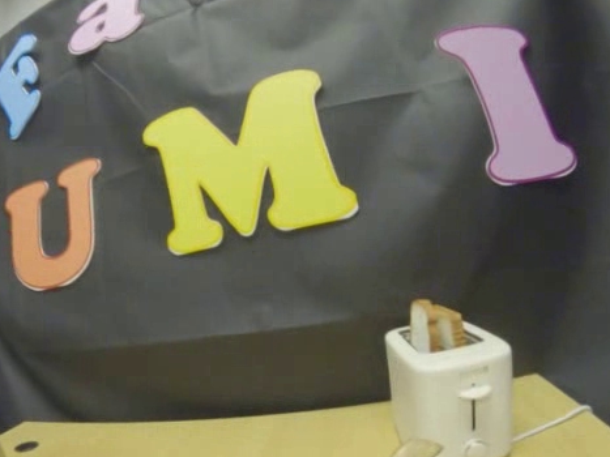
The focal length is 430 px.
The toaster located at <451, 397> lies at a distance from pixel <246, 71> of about 68 cm.
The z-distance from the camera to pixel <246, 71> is 76 cm.
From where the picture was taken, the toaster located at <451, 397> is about 41 cm away.
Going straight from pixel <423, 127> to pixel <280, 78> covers 26 cm.
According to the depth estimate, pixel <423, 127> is 66 cm from the camera.
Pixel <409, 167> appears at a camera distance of 67 cm.
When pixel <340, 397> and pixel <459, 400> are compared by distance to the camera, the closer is pixel <459, 400>.
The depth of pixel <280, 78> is 73 cm.
